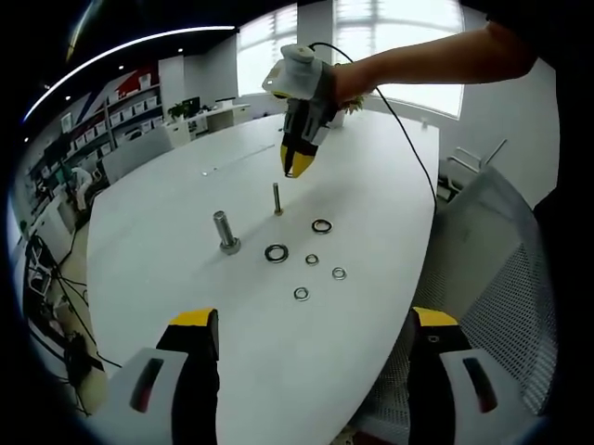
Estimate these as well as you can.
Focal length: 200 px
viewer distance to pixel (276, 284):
0.240 metres
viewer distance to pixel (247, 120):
2.696 metres
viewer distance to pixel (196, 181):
0.476 metres
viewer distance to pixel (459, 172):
1.131 metres
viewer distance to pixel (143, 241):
0.294 metres
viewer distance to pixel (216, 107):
2.578 metres
